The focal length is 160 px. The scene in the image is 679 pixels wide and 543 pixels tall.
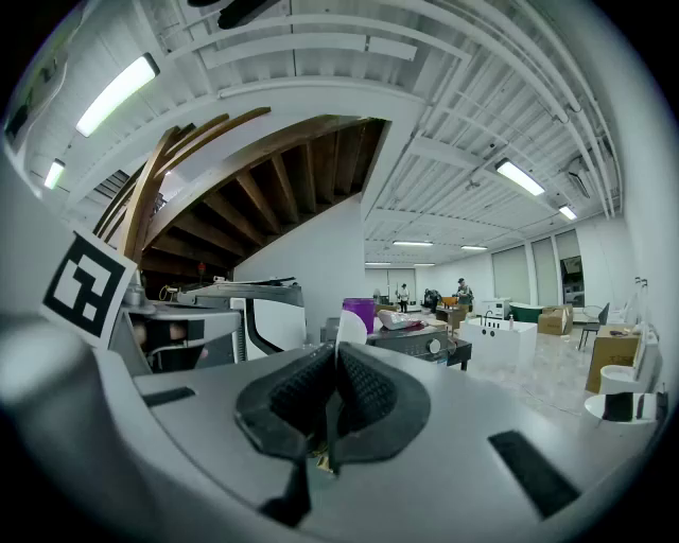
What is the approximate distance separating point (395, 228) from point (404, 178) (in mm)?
1818

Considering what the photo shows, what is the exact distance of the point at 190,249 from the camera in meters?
1.201

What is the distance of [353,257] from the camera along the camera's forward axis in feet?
7.401

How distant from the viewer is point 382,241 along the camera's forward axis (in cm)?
435.6

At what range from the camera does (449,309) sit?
3.914 m

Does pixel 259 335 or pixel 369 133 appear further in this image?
pixel 369 133

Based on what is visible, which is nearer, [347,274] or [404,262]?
[347,274]

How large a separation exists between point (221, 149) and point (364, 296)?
88.82 inches

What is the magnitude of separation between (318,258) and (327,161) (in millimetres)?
1189

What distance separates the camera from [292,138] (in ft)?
2.907

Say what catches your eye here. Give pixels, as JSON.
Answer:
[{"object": "purple container", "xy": [360, 312]}]

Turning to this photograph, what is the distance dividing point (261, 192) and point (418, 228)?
3613 millimetres

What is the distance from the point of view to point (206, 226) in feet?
3.821

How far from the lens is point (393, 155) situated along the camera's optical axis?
4.570 ft

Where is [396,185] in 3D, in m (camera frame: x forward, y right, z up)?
(2.225, 0.878, 1.246)

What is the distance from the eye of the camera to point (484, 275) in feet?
14.240

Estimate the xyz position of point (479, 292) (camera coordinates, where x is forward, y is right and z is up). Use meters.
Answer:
(4.426, 4.809, -0.898)

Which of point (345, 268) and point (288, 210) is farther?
point (345, 268)
